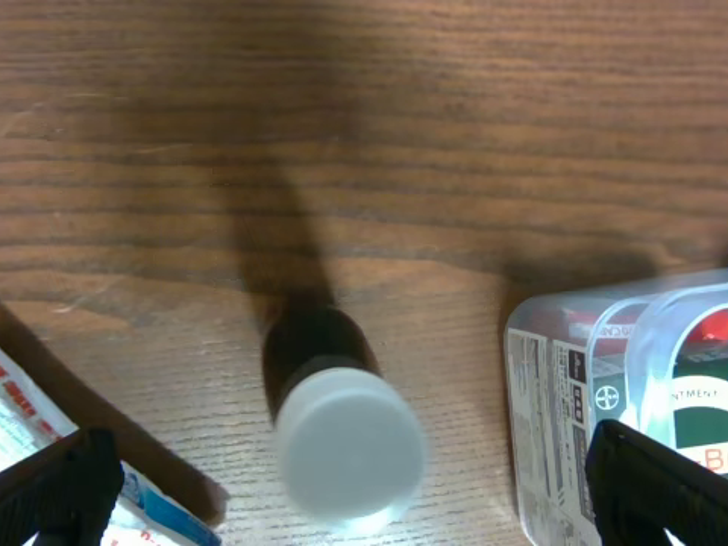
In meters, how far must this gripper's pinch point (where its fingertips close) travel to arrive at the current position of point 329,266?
0.115

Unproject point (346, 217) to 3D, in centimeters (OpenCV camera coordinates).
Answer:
(-0.8, -2.3, 20.4)

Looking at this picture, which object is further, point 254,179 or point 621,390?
point 254,179

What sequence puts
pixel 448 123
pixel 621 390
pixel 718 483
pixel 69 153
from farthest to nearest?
pixel 448 123
pixel 69 153
pixel 621 390
pixel 718 483

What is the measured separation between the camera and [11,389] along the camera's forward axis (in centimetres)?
16.2

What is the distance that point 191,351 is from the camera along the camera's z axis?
19.3 centimetres

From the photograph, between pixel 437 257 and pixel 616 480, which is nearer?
pixel 616 480

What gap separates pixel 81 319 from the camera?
18.5 centimetres

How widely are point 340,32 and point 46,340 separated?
170 mm

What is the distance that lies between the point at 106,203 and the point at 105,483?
0.125 m

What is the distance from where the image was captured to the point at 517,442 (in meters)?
0.210

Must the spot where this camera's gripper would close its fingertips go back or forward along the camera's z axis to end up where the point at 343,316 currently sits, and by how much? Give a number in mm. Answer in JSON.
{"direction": "forward", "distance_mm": 107}

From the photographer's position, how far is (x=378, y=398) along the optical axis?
94 millimetres

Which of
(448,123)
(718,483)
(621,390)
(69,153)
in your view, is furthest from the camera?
(448,123)

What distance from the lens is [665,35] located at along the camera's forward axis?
9.14 inches

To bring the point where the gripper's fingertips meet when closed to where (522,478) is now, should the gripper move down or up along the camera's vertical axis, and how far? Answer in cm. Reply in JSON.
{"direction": "down", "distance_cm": 5.3}

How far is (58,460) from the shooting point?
79 mm

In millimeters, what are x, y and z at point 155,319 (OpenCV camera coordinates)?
(-82, 18, 190)

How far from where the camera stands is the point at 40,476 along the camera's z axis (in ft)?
0.243

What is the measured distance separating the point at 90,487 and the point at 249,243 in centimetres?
12.1

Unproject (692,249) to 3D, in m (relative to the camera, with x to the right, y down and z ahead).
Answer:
(0.153, -0.011, 0.235)

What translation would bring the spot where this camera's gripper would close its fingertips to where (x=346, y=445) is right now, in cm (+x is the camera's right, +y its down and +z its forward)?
(0.2, -0.2, -0.3)

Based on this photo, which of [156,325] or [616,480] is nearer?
[616,480]

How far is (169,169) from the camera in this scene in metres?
0.191

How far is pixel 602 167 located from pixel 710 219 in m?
0.061

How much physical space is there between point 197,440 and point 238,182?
0.105 meters

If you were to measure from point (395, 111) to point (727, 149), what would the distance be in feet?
0.532
